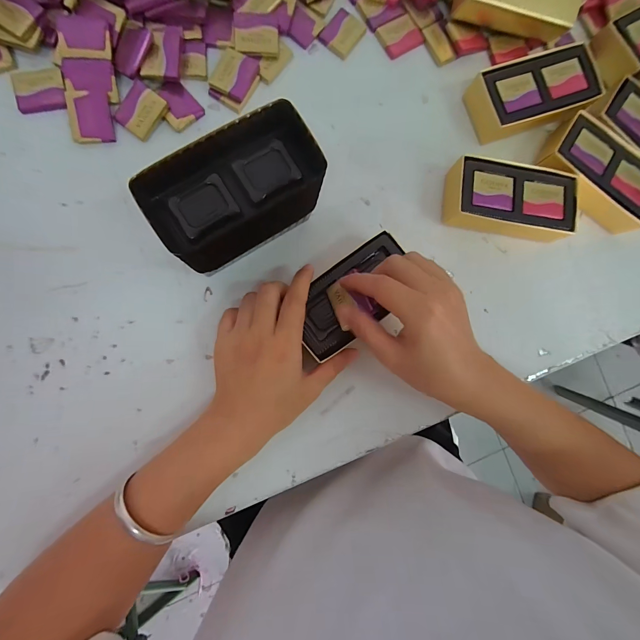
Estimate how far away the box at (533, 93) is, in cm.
31.0
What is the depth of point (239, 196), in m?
0.215
